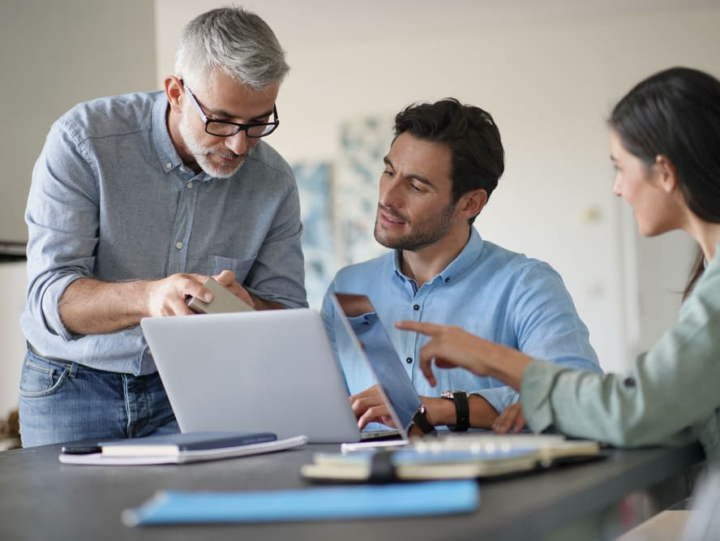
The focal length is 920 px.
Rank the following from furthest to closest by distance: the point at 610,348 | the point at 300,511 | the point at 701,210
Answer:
1. the point at 610,348
2. the point at 701,210
3. the point at 300,511

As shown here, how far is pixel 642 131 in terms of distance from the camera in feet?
4.78

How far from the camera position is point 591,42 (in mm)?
5953

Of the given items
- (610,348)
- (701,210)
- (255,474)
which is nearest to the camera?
(255,474)

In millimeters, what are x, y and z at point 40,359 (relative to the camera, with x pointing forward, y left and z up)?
(2037, 703, -197)

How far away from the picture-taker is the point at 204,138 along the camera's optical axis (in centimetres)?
202

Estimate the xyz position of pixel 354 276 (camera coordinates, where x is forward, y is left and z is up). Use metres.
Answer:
(2.30, 0.01, -0.01)

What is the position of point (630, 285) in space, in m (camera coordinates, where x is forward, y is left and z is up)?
(5.84, -1.71, -0.10)

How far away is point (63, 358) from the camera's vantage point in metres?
2.00

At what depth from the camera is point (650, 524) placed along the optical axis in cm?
160

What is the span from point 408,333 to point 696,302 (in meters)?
0.95

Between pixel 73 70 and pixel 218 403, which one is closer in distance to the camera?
pixel 218 403

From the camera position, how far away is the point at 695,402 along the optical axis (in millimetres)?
1215

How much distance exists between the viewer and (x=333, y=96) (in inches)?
256

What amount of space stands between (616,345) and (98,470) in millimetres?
4944

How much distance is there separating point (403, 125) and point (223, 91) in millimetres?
538

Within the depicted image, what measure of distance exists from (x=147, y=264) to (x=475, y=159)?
85cm

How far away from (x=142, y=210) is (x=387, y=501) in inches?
53.2

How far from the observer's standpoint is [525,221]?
20.0ft

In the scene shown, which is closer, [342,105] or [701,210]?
[701,210]

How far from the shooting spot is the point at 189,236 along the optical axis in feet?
6.92

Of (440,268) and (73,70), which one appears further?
(73,70)

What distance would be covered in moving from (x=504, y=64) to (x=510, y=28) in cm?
23
